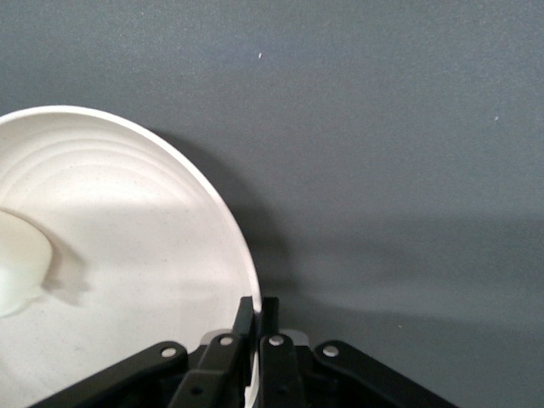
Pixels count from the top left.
Give the pixel coordinates of the plate.

(127, 221)

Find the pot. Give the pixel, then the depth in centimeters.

There isn't a pot in this view.

